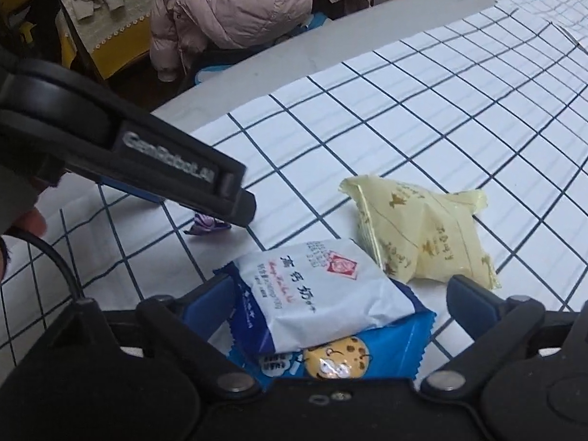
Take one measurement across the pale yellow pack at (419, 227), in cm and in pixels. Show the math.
Physical size: about 4.5 cm
Opposite edges: (415, 277), (423, 188)
Apparent size = sqrt((423 - 415)^2 + (277 - 188)^2) = 89 px
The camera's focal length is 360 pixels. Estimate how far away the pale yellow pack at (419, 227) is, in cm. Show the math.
Depth = focal length * physical size / apparent size = 360 * 4.5 / 89 = 18.2 cm
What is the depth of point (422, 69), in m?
0.31
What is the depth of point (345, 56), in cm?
32.2
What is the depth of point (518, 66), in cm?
33.4
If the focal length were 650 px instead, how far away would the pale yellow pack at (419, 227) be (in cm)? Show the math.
Depth = focal length * physical size / apparent size = 650 * 4.5 / 89 = 32.9 cm
